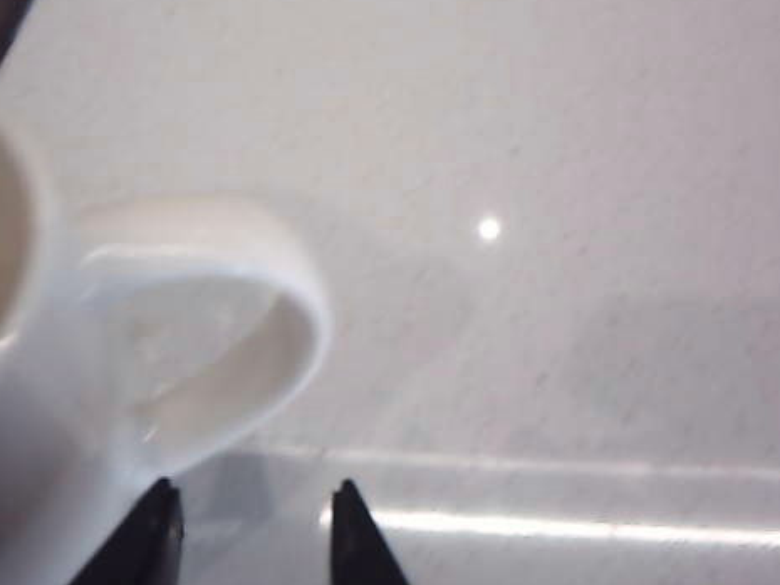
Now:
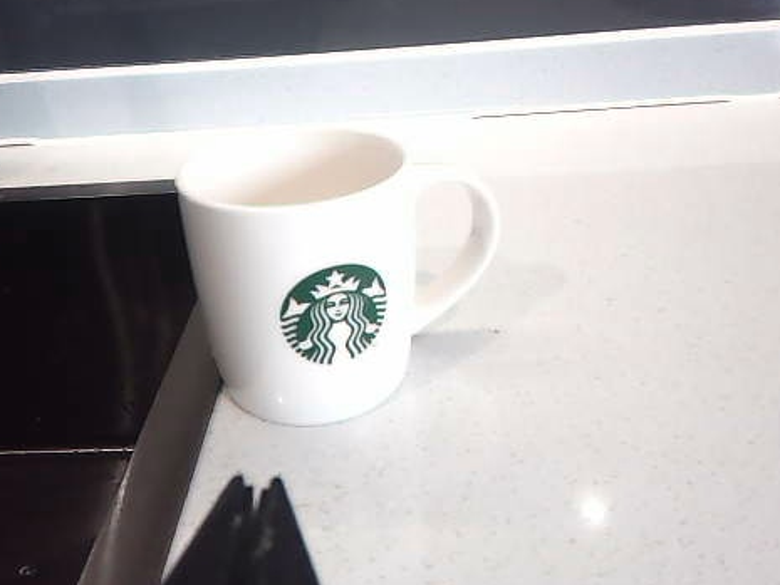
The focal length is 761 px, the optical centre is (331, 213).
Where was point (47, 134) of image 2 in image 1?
out of view
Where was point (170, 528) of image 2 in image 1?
out of view
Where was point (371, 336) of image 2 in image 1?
out of view
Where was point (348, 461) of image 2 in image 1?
out of view
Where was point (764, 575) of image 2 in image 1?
out of view
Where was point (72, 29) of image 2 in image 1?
out of view
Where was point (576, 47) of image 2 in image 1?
out of view
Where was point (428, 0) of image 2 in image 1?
out of view
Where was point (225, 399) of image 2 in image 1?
out of view
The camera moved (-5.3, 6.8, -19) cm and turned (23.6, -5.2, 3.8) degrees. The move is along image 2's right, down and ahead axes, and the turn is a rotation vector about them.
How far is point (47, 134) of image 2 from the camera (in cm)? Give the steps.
In image 1: out of view, so can't triangulate
Depth ≈ 62.2 cm
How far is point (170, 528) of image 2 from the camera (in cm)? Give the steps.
In image 1: out of view, so can't triangulate
Depth ≈ 23.8 cm
